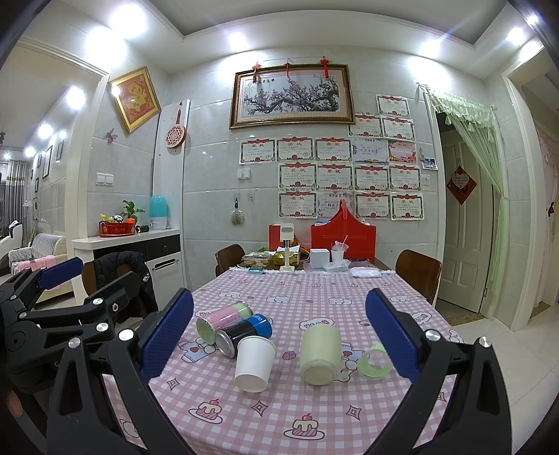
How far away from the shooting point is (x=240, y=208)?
1.628 m

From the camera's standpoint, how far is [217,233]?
1.678 metres

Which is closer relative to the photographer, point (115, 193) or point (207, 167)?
point (115, 193)

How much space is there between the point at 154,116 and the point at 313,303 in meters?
2.105

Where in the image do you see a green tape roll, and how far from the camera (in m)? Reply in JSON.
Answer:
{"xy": [375, 361], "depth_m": 0.327}

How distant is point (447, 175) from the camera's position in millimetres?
1891

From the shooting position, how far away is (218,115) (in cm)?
161.6

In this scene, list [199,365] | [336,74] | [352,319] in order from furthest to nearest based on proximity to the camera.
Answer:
1. [336,74]
2. [352,319]
3. [199,365]

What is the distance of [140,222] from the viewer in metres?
1.536

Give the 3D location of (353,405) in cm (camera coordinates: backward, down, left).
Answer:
(-23.8, 27.6, -11.8)

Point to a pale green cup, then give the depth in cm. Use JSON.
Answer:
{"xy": [320, 355], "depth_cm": 30.1}

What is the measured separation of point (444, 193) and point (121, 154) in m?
2.599

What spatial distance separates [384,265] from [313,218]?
62.7 centimetres

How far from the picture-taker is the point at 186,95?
1.665 metres

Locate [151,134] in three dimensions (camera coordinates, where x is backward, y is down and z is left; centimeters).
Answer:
(-164.4, -89.0, 119.3)

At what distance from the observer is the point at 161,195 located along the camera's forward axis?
1727 mm

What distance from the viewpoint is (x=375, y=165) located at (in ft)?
4.650

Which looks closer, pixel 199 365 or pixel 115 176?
pixel 199 365

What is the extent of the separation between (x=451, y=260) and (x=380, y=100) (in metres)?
1.903
